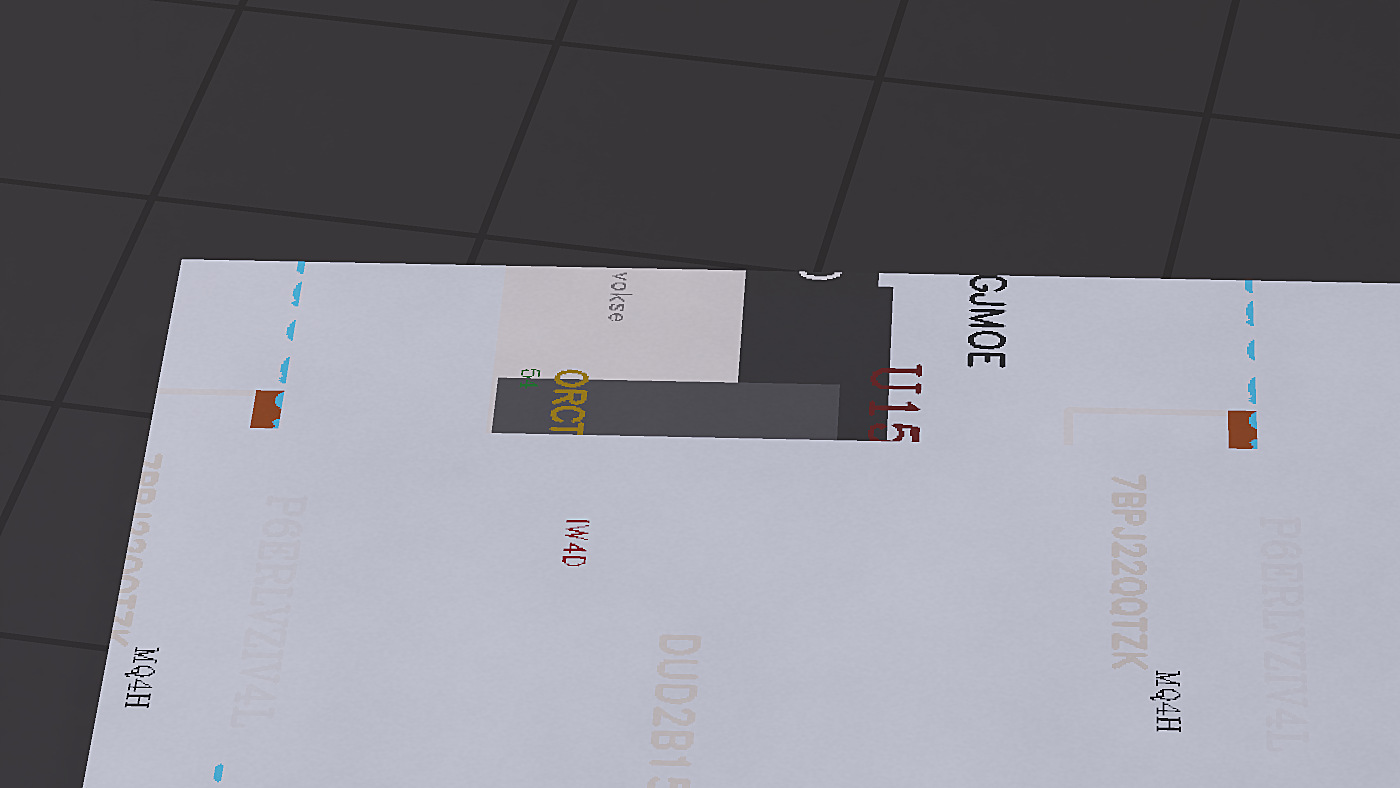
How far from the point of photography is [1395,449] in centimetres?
91.0

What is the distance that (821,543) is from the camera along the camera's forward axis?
89.5 centimetres

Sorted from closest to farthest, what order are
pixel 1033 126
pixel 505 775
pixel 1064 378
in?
pixel 505 775
pixel 1064 378
pixel 1033 126

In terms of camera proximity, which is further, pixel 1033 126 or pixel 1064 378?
pixel 1033 126

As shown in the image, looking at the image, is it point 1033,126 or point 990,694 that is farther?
point 1033,126

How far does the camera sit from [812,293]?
94.1cm

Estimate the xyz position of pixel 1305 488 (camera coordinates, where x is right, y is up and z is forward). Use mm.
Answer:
(86, -13, 903)

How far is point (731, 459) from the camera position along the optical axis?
0.91 m

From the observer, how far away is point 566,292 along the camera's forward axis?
942 mm

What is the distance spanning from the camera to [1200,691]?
34.23 inches

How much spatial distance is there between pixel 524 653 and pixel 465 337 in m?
0.07

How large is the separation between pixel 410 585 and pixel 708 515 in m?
0.04

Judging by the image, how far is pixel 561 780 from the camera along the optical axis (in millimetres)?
857

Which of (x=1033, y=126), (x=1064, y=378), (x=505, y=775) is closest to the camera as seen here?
(x=505, y=775)

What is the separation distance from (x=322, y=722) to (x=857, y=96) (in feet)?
0.59

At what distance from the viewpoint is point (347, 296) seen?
3.089ft

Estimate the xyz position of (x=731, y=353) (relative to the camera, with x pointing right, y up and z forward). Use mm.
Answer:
(5, 6, 930)

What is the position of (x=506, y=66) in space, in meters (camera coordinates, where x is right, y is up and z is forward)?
(-0.031, 0.052, 1.010)

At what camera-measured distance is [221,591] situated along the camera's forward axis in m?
0.89

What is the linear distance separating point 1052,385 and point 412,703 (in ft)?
0.37

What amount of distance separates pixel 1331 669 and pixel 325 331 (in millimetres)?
162

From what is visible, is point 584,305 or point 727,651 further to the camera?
point 584,305
